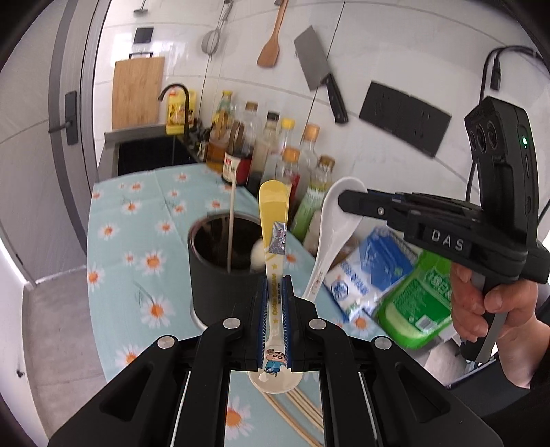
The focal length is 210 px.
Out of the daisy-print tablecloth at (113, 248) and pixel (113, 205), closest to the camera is the daisy-print tablecloth at (113, 248).
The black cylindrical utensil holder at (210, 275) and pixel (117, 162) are 29.0 in apart.
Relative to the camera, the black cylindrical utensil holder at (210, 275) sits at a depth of 7.9 in.
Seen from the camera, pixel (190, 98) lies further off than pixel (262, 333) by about 30.8 in.
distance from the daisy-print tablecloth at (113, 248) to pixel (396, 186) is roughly 22.9 in
